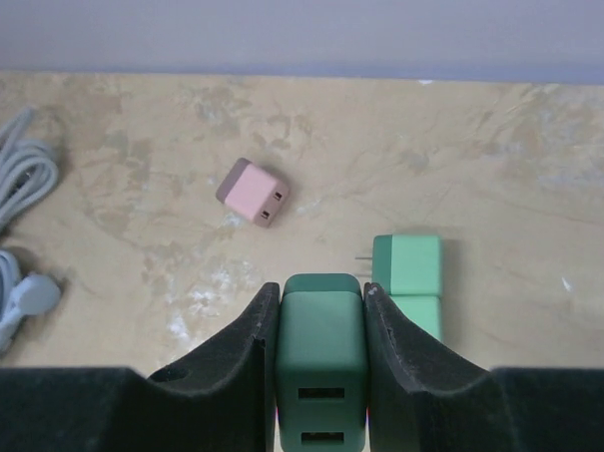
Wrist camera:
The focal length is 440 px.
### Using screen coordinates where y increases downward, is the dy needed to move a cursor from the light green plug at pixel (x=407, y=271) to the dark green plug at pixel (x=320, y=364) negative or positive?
Positive

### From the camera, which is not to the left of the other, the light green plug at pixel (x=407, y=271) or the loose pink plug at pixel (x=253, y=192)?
The light green plug

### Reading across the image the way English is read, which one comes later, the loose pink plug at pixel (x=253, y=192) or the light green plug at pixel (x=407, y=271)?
The light green plug

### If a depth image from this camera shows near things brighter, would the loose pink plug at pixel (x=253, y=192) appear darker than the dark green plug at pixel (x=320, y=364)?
Yes

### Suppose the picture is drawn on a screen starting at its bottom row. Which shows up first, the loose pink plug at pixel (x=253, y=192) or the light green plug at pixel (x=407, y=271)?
The light green plug

